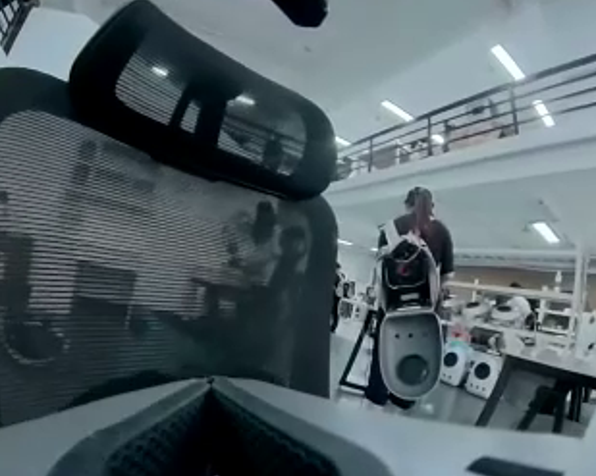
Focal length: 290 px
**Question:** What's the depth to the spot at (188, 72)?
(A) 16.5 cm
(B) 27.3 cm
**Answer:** B

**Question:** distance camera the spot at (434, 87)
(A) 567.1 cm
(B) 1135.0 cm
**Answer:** A

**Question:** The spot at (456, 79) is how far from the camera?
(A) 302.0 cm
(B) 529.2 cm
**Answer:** B

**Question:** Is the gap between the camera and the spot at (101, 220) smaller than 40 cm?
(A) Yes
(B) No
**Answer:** A

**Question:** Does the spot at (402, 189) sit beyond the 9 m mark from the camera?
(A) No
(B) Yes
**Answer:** A

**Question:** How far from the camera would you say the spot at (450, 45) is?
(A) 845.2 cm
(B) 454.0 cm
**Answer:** B

